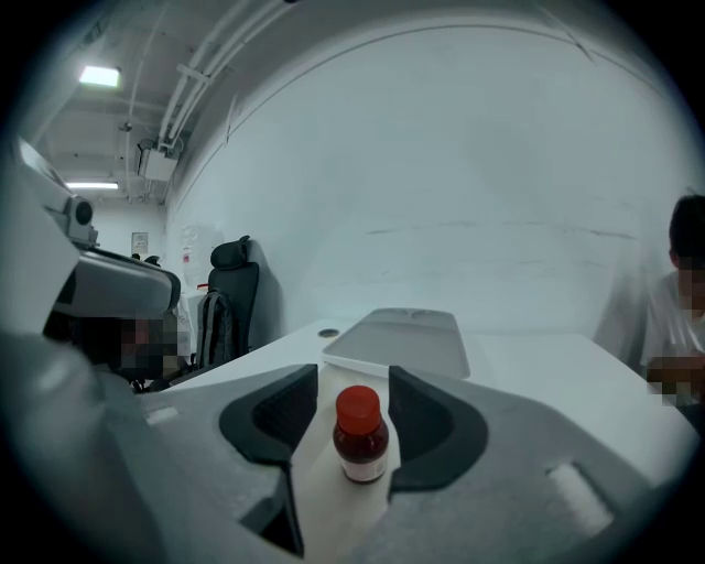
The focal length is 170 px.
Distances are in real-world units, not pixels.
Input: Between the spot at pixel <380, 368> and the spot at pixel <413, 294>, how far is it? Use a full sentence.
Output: The straight-line distance between the spot at pixel <413, 294> and the spot at pixel <380, 368> is 0.338 metres.
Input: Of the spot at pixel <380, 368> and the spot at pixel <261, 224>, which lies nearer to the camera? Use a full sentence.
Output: Comparing how far the spot at pixel <380, 368> and the spot at pixel <261, 224> are from the camera, the nearer is the spot at pixel <380, 368>.
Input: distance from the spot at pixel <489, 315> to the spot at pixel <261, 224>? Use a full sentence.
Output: In the real scene, the spot at pixel <489, 315> and the spot at pixel <261, 224> are separated by 1.032 metres, point to point.
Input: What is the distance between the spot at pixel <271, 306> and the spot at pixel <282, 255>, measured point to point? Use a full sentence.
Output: The segment joining the spot at pixel <271, 306> and the spot at pixel <282, 255> has a length of 0.281 metres.
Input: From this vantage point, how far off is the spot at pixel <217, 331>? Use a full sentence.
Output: In camera coordinates, the spot at pixel <217, 331> has a depth of 0.648 metres.
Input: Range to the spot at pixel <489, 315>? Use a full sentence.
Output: In this image, the depth of the spot at pixel <489, 315> is roughly 0.399 metres.
